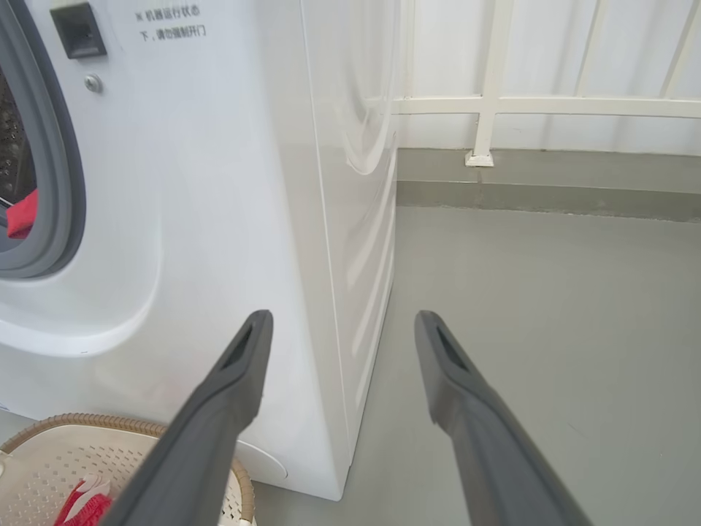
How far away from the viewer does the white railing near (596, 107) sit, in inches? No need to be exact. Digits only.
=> 37
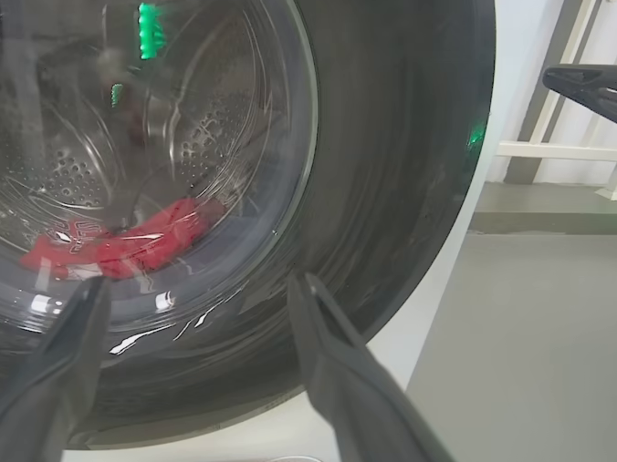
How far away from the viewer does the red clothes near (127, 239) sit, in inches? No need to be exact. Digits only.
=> 15
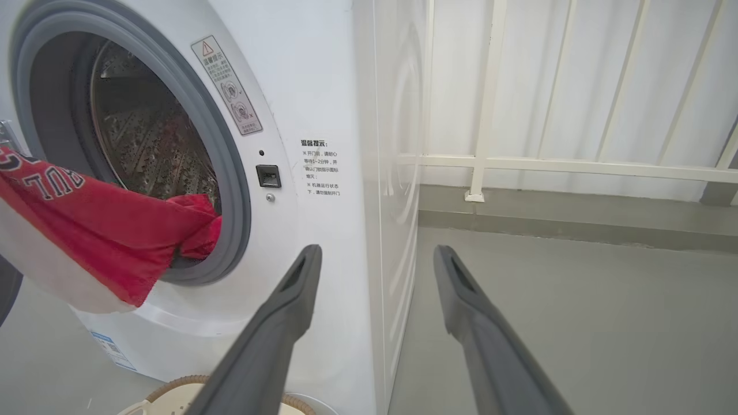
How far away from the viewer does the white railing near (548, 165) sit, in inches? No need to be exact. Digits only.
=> 41
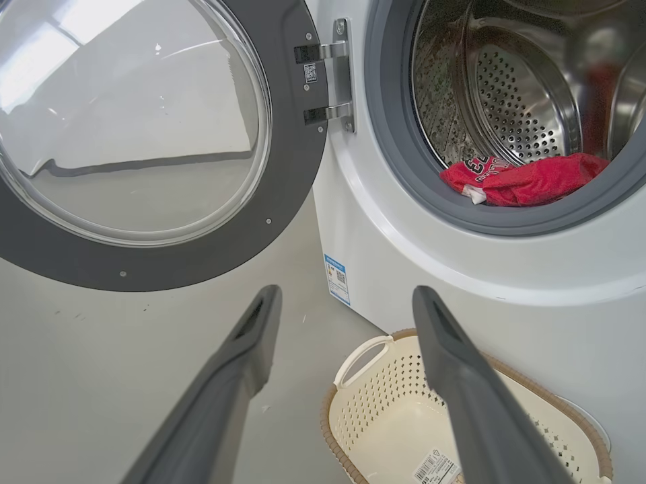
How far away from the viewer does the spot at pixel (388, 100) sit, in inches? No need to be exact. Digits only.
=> 18
